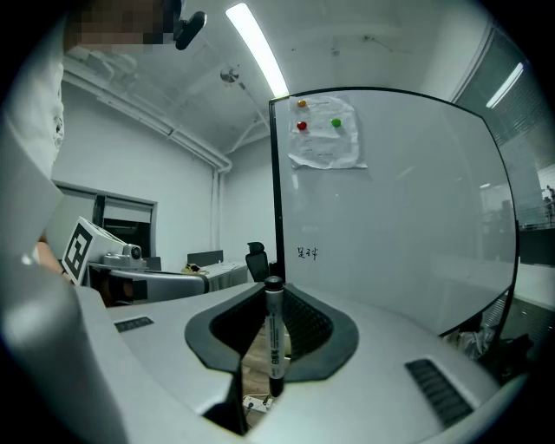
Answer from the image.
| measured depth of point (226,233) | 259 cm |
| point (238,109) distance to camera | 198 cm |
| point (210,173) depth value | 251 cm |
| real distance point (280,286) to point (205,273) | 192 cm |
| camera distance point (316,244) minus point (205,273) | -128 cm |
